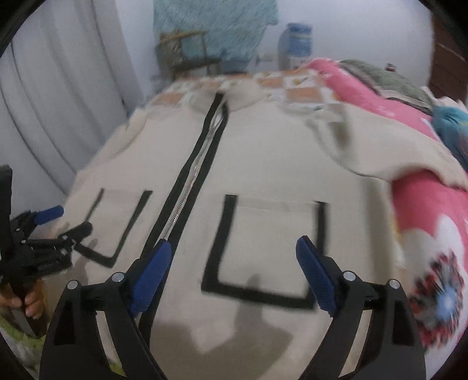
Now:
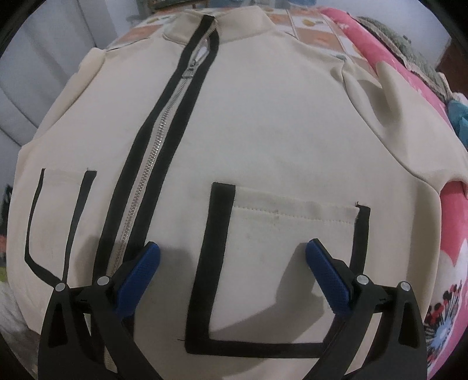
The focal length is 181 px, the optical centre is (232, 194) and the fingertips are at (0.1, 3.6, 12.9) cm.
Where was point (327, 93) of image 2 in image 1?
[299, 138]
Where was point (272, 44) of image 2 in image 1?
[264, 109]
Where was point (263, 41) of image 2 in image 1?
[257, 107]
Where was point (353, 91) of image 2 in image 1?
[320, 131]
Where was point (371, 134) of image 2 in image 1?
[330, 157]
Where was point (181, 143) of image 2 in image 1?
[207, 178]
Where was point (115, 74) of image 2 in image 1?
[158, 132]
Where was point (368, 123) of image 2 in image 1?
[328, 151]
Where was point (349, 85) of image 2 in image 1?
[318, 128]
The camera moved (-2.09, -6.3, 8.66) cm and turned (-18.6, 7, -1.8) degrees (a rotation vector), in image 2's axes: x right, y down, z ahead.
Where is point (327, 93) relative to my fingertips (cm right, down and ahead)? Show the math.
Same point in image 1: (299, 138)
Lens distortion: too large to triangulate
Estimated depth ≈ 15.9 cm
Right of the camera ≈ 10.6 cm
Down from the camera ≈ -11.3 cm
From the fingertips = (right, down, depth) − fingertips = (10.6, -11.3, 15.9) − (0.1, 3.6, 12.9) = (10.5, -14.9, 3.0) cm
If I closed now, would that point be between the fingertips? no
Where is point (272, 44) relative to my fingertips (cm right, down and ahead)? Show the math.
Same point in image 1: (264, 109)
Lens distortion: too large to triangulate
Estimated depth ≈ 18.2 cm
Right of the camera ≈ 5.6 cm
Down from the camera ≈ -20.7 cm
From the fingertips = (right, down, depth) − fingertips = (5.6, -20.7, 18.2) − (0.1, 3.6, 12.9) = (5.5, -24.3, 5.3) cm
If I closed now, would that point be between the fingertips? no
